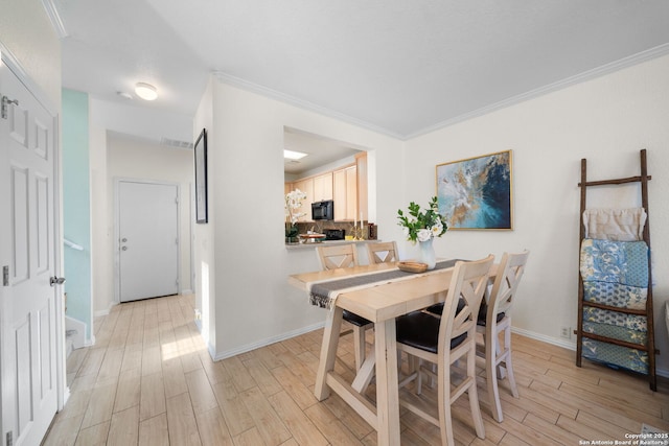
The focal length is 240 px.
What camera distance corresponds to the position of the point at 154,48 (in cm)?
183

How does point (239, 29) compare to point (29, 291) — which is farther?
point (239, 29)

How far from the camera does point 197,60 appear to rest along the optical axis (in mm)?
1961

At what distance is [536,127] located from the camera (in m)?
2.43

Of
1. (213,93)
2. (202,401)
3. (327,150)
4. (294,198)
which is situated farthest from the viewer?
(327,150)

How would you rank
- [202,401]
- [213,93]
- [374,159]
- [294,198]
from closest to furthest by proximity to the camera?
1. [202,401]
2. [213,93]
3. [294,198]
4. [374,159]

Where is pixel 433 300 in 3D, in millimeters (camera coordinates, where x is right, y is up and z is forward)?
(524, -411, 1271)

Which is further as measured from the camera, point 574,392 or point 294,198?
point 294,198

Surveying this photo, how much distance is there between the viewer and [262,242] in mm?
2391

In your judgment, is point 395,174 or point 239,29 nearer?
point 239,29

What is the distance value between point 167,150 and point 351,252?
3877mm

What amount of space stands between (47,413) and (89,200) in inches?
76.4

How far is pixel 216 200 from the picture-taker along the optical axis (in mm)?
2131

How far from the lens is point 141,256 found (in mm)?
3869

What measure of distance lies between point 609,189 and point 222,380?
354 cm

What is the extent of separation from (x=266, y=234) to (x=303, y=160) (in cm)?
291

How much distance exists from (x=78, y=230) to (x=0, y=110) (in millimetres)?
1994

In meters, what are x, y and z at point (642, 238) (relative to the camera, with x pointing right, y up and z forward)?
(2.37, -0.12, 1.84)

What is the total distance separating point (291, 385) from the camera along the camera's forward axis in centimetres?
177

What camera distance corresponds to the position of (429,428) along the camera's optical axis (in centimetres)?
139

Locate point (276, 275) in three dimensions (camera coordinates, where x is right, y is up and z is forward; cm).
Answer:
(-60, -54, 247)

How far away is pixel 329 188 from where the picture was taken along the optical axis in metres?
4.90

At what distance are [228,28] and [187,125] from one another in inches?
77.4
